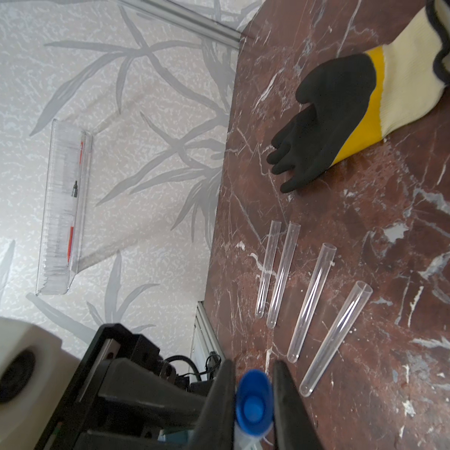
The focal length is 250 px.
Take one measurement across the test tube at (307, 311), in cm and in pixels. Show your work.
Actual size: about 15.5 cm
Edges: (291, 361), (330, 244)
Size in the image = sqrt((330 - 291)^2 + (361 - 244)^2) = 123 px
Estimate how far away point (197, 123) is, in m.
0.704
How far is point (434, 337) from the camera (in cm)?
17.7
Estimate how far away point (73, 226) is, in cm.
55.2
